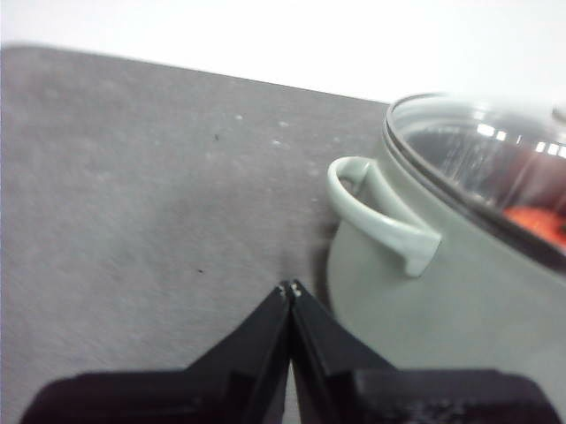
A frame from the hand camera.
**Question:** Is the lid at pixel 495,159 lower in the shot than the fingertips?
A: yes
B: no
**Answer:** B

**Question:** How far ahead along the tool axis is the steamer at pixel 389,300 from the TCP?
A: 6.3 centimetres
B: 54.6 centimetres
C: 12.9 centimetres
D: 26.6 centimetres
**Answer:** A

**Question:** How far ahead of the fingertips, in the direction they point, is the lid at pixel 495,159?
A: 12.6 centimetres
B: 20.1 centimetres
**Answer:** B

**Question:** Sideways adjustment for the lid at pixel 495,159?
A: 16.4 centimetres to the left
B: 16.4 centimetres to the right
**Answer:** B

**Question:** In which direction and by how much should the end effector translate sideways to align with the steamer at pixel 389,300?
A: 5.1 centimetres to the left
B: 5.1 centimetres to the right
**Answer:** B

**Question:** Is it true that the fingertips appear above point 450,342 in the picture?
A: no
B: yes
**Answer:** B

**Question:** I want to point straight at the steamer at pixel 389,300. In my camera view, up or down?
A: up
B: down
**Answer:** B

